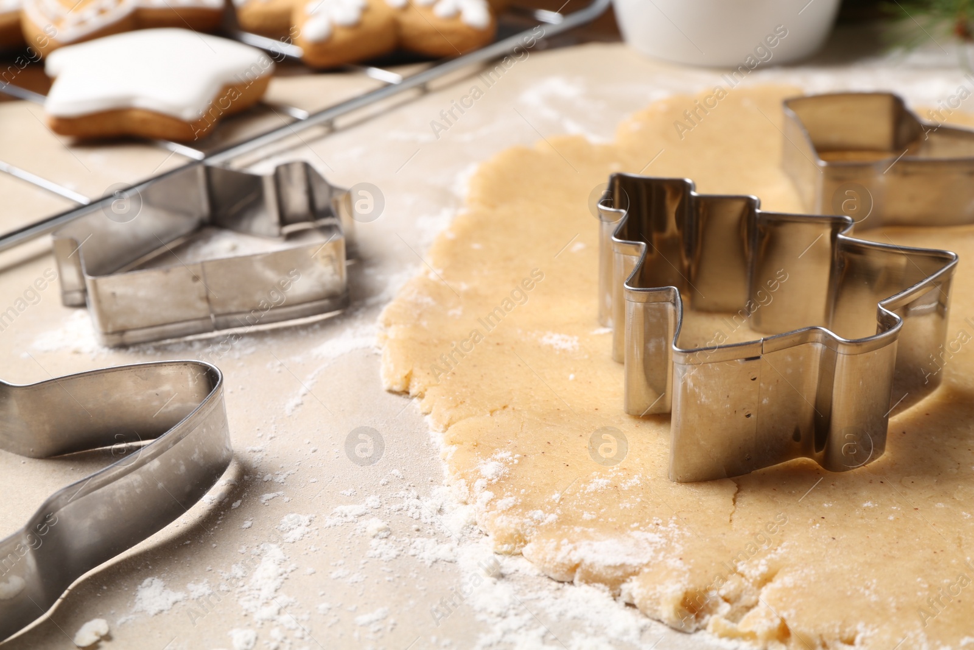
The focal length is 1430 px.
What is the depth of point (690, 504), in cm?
28.6
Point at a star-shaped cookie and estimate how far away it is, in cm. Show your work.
Position in the image: (153, 84)
Edges: (48, 94), (272, 71)
Apparent size = sqrt((272 - 48)**2 + (94 - 71)**2) = 225 px
True size ~ 6.8 cm
Depth = focal length * true size / apparent size = 1430 * 6.8 / 225 = 43.2 cm
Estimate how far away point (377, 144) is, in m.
0.430
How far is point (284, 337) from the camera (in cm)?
34.1
